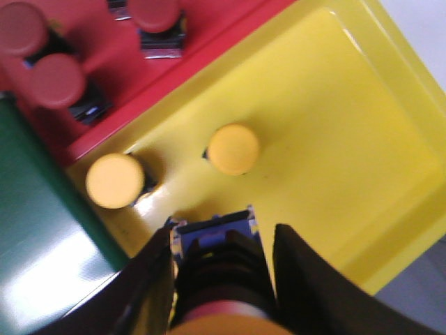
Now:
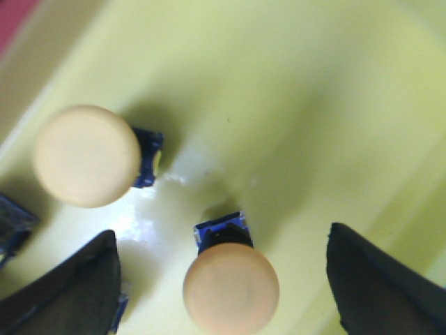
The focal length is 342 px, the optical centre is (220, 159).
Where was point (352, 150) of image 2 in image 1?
[358, 184]
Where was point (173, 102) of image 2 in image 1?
[257, 129]
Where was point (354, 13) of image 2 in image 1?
[376, 103]
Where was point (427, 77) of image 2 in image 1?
[412, 151]
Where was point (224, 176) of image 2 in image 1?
[277, 182]
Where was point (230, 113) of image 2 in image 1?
[290, 144]
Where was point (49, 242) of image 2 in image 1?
[161, 196]
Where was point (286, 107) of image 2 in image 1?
[324, 149]
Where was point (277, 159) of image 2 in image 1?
[312, 179]
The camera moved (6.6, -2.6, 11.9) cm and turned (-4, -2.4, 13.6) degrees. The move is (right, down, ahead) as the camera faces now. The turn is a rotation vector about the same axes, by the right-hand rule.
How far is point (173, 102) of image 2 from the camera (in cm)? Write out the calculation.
Match in image 1: (257, 129)
Lens distortion: small
Without the rotation = (257, 129) rotated by (4, 2.4, -13.6) degrees = (261, 95)
Disparity in x = 261 - 173 = 88 px
Pixels from centre = 261 - 220 = 41 px
Depth = (focal length * move right - pixels from centre * move ahead) / disparity = (342 * 6.6 - 41 * 11.9) / 88 = (2257.2 - 487.9) / 88 = 1769.3 / 88 = 20.1 cm
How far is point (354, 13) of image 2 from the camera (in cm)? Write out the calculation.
Match in image 1: (376, 103)
Lens distortion: small
Without the rotation = (376, 103) rotated by (4, 2.4, -13.6) degrees = (375, 39)
Disparity in y = 39 - 13 = 26 px
Pixels from centre = 39 - 159 = -120 px
Depth = (focal length * move down - pixels from centre * move ahead) / disparity = (342 * (-2.6) - (-120) * 11.9) / 26 = (-889.2 - (-1428)) / 26 = 538.8 / 26 = 20.7 cm
